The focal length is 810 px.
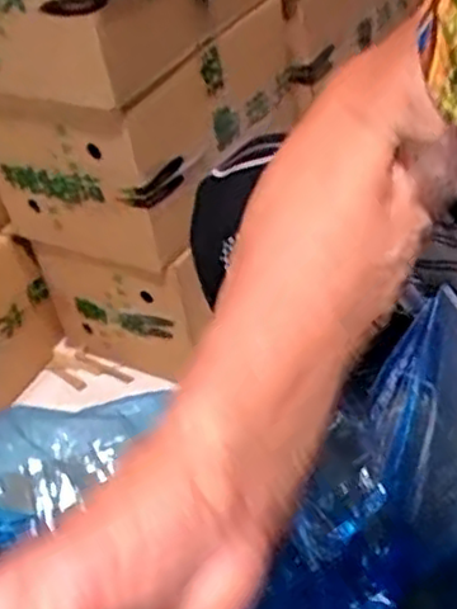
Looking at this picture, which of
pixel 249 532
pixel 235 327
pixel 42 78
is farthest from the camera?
pixel 42 78

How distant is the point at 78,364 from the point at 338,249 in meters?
0.773

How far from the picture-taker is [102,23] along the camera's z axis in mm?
708

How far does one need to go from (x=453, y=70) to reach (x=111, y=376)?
0.747m

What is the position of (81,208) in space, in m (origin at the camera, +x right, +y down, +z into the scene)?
(-0.150, -0.096, 0.872)

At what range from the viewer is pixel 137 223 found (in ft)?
2.739

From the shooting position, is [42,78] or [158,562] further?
[42,78]

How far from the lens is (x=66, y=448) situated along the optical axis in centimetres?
47.5

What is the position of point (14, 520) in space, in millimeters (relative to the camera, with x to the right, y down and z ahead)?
(-116, 118, 442)

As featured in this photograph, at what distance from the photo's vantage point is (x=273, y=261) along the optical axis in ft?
1.057

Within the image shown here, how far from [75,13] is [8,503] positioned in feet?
1.393

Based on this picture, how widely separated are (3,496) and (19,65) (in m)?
0.459

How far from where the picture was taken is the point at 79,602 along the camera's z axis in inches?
8.39

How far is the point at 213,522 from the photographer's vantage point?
249 mm

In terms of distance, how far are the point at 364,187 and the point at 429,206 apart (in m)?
0.043

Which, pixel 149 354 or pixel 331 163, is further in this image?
pixel 149 354

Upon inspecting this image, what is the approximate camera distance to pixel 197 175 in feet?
2.889

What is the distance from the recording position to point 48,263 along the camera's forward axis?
99.4 cm

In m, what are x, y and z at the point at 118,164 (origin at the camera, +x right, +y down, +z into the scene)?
(-0.104, -0.131, 0.812)

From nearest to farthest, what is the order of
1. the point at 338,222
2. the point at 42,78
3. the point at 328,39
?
the point at 338,222 < the point at 42,78 < the point at 328,39

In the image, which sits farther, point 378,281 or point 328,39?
point 328,39

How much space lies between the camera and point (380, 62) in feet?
1.200

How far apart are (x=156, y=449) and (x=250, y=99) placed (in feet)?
2.326
